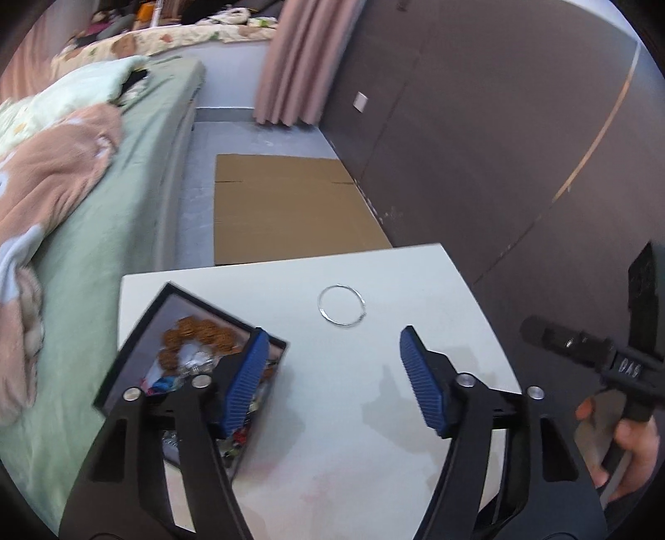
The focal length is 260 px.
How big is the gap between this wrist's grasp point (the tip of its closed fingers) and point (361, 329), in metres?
0.142

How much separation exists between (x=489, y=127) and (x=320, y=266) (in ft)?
2.266

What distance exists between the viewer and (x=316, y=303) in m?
0.268

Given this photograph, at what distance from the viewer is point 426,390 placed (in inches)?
3.09

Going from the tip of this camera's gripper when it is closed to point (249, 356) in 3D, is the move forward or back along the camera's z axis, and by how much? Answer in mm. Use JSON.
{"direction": "back", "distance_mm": 42}

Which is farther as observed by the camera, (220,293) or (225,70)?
(225,70)

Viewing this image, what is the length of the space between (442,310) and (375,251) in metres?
0.120

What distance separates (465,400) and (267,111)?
1611 mm

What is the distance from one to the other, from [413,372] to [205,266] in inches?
30.77

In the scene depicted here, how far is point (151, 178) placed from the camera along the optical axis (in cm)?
35.9

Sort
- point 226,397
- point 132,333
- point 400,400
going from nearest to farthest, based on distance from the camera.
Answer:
point 226,397, point 132,333, point 400,400

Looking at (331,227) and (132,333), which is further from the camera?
(331,227)

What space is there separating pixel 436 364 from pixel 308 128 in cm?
179.0

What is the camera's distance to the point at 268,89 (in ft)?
3.766

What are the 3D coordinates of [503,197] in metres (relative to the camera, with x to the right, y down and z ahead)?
(0.480, -0.195, 0.585)

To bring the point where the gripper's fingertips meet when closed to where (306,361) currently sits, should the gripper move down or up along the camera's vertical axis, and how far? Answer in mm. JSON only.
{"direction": "down", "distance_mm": 53}

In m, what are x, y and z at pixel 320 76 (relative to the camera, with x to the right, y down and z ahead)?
(-0.070, -1.130, 1.211)

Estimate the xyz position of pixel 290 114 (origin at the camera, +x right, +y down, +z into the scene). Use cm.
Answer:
(-25.7, -92.8, 134.9)

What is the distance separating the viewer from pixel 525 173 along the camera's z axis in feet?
1.650

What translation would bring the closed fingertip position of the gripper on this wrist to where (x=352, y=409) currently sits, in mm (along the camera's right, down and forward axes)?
(19, 96, 79)

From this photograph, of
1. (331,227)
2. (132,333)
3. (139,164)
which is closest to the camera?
(132,333)

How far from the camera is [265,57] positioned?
1090 millimetres

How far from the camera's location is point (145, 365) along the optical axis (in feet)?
0.499

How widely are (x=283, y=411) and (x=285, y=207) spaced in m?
0.913

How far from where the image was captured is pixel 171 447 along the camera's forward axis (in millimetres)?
121

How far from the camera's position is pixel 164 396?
2.59 inches

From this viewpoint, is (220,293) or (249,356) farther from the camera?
(220,293)
